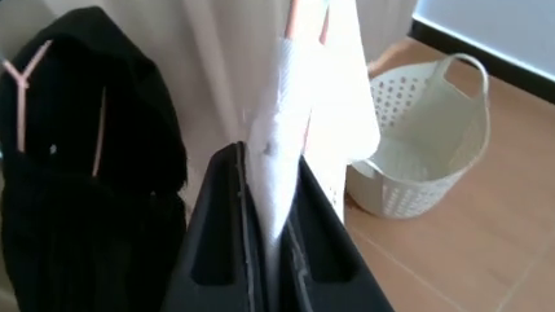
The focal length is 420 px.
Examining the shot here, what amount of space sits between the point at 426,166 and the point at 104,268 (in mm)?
1190

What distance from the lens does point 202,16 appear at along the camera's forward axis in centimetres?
79.9

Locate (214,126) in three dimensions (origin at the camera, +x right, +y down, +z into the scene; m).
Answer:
(-0.159, -0.074, 1.037)

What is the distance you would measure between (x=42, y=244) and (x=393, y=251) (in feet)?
3.85

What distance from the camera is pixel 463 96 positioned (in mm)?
1214

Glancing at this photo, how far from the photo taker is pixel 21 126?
31.0cm

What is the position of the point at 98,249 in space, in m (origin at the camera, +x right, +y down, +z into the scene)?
(-0.166, 0.087, 0.372)

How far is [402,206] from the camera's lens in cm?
125.6

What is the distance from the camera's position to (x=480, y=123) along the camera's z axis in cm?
115.2

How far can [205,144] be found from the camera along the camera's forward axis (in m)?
1.05

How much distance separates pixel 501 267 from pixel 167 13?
3.737ft

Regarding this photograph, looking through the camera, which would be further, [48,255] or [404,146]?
[404,146]

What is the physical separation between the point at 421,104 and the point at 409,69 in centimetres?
13.0

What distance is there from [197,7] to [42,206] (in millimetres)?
571

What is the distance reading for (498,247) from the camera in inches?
51.19

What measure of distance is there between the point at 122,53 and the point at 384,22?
1146 millimetres

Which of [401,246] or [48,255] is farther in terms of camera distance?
[401,246]

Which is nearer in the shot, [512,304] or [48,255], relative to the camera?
[48,255]

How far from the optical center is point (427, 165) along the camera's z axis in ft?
4.55

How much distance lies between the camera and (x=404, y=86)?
133.4 cm

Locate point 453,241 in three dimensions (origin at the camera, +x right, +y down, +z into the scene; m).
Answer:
(0.521, 0.257, 1.324)
